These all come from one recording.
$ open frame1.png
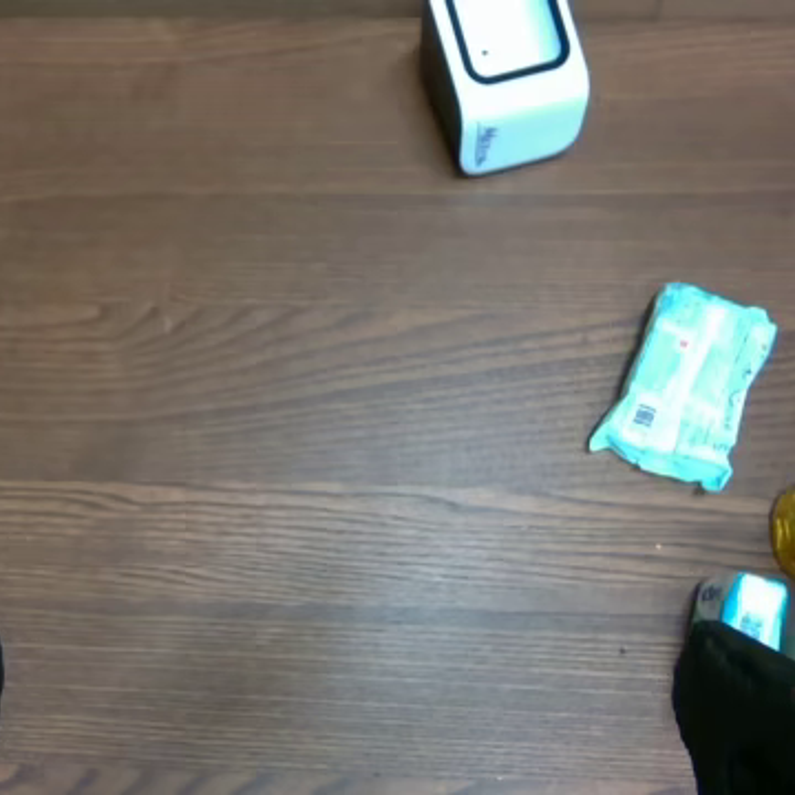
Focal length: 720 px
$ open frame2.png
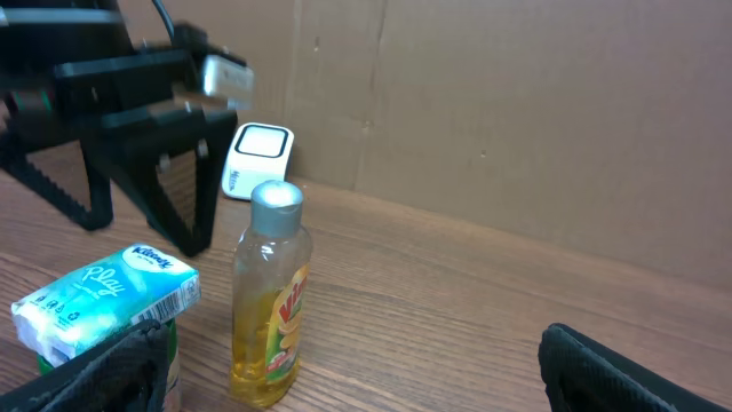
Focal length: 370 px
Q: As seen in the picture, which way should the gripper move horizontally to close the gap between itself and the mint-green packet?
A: left
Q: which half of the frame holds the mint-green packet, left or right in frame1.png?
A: right
